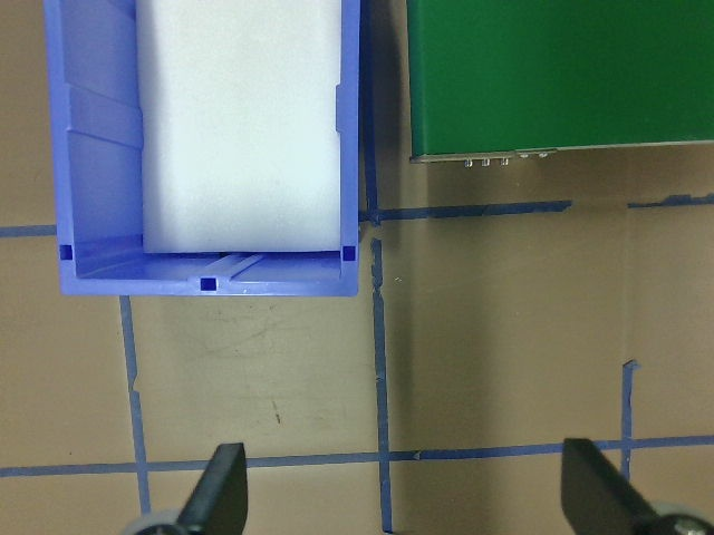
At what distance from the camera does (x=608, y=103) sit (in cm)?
39.8

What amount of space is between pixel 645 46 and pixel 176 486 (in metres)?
0.576

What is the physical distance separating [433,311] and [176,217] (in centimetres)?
25.0

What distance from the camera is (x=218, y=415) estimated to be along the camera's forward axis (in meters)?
0.511

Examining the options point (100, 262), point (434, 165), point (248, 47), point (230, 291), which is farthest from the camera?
point (434, 165)

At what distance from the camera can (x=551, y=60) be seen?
0.395m

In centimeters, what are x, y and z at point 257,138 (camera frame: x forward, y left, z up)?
(44.4, 9.0, 11.1)

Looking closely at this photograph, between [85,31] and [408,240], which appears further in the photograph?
[408,240]

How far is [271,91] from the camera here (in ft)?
1.442

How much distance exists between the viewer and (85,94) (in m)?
0.361

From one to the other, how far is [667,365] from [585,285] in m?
0.115

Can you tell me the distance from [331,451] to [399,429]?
0.072m

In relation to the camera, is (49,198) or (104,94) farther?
(49,198)

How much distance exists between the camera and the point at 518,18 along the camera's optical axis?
39.1cm

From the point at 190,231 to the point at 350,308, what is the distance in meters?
0.163

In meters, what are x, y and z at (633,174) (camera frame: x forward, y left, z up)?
(0.477, -0.251, 0.087)

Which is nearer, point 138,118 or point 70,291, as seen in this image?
point 70,291

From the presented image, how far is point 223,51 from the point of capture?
43.6cm

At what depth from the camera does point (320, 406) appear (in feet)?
1.668

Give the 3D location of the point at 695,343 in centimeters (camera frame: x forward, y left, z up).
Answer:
(49.7, -32.3, -7.3)

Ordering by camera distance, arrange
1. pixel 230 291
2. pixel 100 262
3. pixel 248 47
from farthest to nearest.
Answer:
1. pixel 248 47
2. pixel 100 262
3. pixel 230 291

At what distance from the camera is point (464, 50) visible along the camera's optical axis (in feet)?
1.291

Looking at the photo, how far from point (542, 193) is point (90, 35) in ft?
1.286
